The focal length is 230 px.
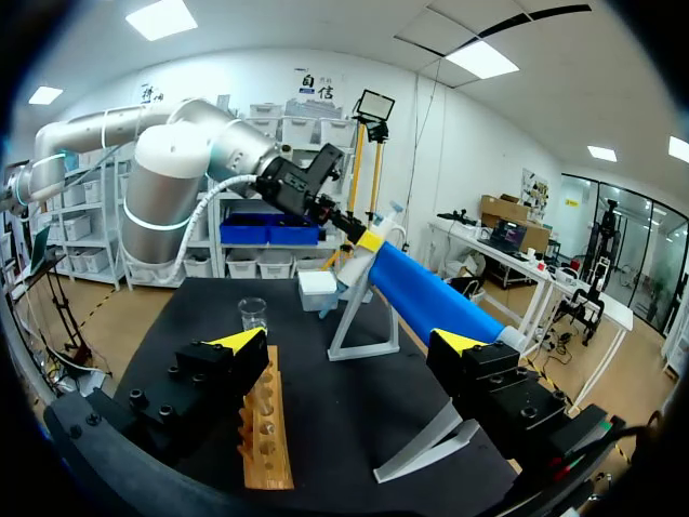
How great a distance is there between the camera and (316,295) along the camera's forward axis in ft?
2.02

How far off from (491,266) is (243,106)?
3.71 metres

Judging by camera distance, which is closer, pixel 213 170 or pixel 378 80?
pixel 213 170

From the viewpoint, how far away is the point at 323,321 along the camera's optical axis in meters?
0.59

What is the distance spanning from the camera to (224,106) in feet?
4.43

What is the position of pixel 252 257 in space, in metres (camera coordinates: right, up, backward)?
(-0.897, 0.002, -2.106)

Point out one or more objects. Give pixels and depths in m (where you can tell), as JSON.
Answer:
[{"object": "white tip box", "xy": [318, 286], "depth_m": 0.641}, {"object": "glass beaker", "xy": [253, 313]}]

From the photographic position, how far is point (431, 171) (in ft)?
8.28

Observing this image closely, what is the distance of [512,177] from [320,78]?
3.27 meters

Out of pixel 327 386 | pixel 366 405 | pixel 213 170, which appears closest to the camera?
pixel 213 170

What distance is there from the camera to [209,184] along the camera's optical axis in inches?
61.65

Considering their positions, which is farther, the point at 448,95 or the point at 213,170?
the point at 448,95

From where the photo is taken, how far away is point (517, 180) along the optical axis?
2.91 metres

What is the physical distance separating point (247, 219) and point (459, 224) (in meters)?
2.09

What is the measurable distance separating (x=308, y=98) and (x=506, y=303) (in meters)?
3.22

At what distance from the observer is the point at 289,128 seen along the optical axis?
160.3 cm

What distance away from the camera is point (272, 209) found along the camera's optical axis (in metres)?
2.28

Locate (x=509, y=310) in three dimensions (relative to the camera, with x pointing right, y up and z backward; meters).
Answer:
(1.563, -0.513, -1.709)
